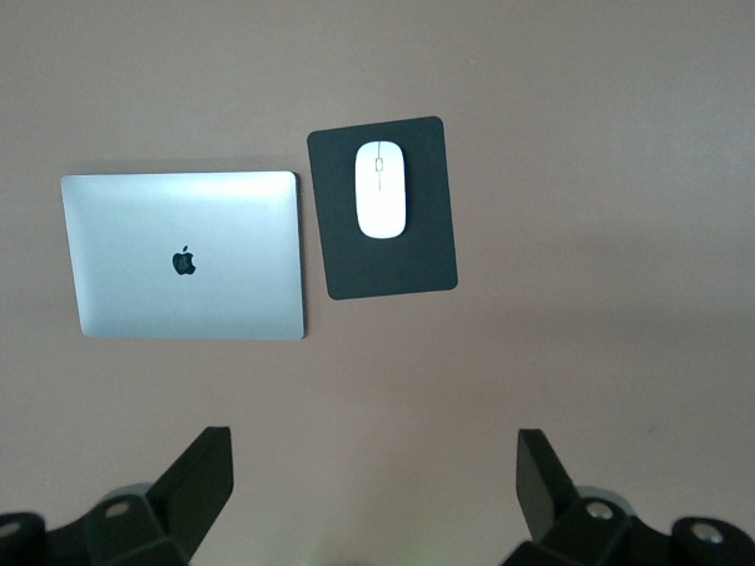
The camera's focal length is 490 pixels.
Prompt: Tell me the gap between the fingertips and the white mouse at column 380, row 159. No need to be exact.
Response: 45 centimetres

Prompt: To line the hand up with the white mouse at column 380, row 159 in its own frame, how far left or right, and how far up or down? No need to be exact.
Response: left 2 centimetres, up 16 centimetres

